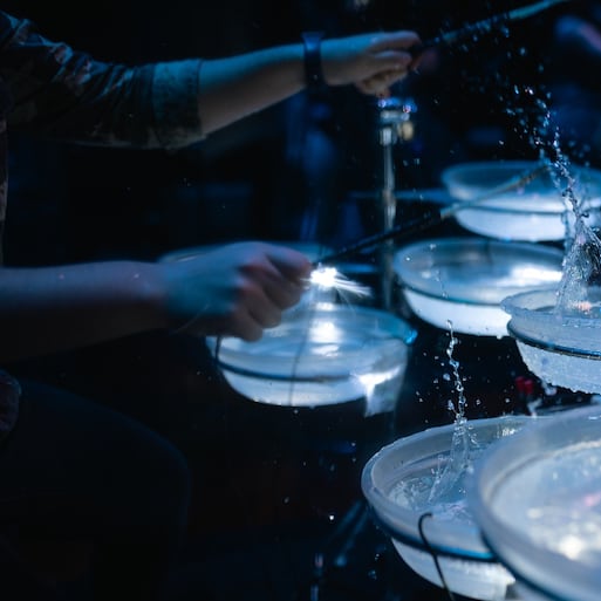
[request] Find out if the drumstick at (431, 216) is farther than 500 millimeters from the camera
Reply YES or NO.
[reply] YES
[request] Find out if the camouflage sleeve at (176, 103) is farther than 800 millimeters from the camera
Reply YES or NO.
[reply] YES
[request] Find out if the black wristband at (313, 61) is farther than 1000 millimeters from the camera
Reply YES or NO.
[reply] YES
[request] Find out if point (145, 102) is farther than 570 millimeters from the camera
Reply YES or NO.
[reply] YES
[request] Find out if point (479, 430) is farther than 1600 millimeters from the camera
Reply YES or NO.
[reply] NO
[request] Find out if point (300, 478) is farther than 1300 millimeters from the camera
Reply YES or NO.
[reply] YES
